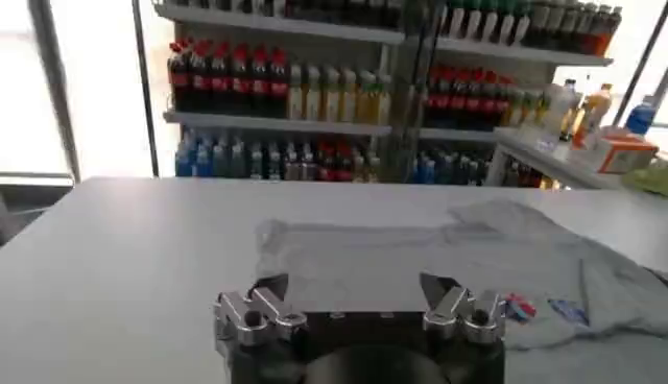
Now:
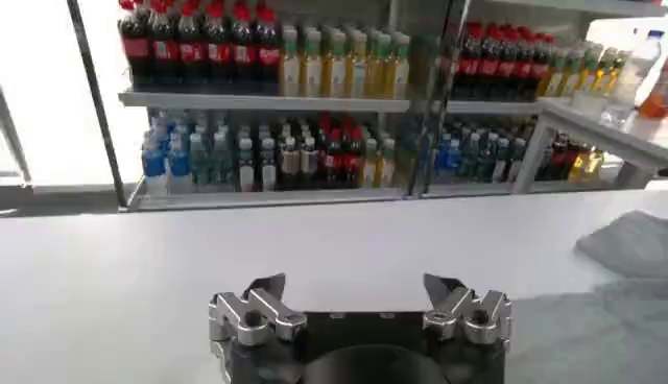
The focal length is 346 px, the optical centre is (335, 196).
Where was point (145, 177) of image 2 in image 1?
[177, 179]
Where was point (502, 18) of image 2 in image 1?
[477, 63]
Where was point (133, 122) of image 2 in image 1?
[170, 135]
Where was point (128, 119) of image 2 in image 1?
[167, 132]
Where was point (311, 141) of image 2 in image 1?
[310, 156]
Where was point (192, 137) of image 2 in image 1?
[215, 149]
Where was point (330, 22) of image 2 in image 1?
[329, 64]
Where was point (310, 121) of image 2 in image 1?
[311, 141]
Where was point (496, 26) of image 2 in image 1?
[467, 70]
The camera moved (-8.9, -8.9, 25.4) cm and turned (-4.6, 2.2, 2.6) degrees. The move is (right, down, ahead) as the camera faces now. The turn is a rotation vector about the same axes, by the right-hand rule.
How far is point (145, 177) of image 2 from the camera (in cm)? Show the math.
In image 1: (177, 179)
Lens distortion: small
Corrected for the turn = (177, 179) rotated by (4.6, -2.2, -2.6) degrees = (158, 158)
Shift in y = 158 - 177 = -19 px
Pixels from centre = 158 - 196 = -38 px
Depth = (focal length * move down - pixels from centre * move ahead) / shift = (346 * (-8.9) - (-38) * 25.4) / (-19) = (-3079.4 - (-965.2)) / (-19) = -2114.2 / (-19) = 111.3 cm
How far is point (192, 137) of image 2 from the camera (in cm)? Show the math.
In image 1: (215, 149)
Lens distortion: small
Corrected for the turn = (215, 149) rotated by (4.6, -2.2, -2.6) degrees = (195, 125)
Shift in y = 125 - 137 = -12 px
Pixels from centre = 125 - 196 = -71 px
Depth = (focal length * move down - pixels from centre * move ahead) / shift = (346 * (-8.9) - (-71) * 25.4) / (-12) = (-3079.4 - (-1803.4)) / (-12) = -1276 / (-12) = 106.3 cm
